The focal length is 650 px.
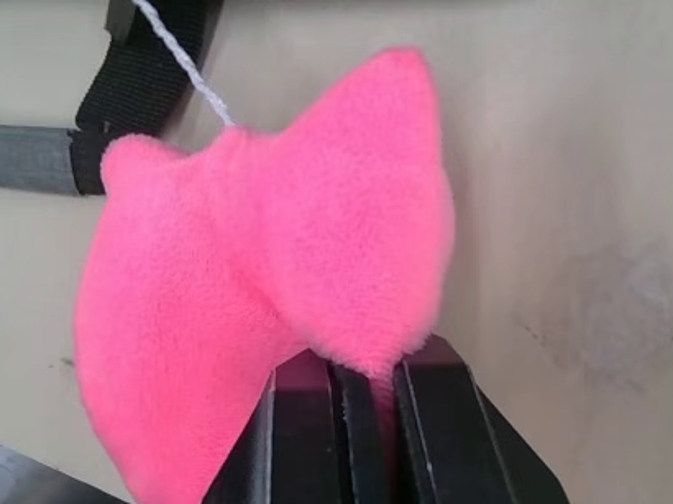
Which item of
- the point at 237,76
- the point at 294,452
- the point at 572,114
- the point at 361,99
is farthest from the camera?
the point at 237,76

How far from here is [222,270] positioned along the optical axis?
102mm

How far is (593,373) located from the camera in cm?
11.4

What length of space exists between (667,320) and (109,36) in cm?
14.9

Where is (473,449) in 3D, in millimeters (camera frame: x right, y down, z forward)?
(14, 20, 65)

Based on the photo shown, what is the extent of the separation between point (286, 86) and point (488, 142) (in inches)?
1.95

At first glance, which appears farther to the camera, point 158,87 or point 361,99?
point 158,87

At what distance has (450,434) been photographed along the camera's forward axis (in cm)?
6.6

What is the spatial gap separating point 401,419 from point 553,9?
86mm

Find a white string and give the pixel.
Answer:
[176, 51]

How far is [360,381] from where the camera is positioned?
7.5cm

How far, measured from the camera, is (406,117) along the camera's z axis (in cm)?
8.8

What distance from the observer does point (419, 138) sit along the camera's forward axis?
0.286 feet

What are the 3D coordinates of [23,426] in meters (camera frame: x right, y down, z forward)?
(-0.098, 0.054, 0.192)

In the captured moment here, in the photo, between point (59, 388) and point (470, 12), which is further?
point (59, 388)

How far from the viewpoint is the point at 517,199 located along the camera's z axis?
0.398 feet

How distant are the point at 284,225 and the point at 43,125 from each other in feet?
0.421

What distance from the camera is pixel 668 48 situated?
0.112 m
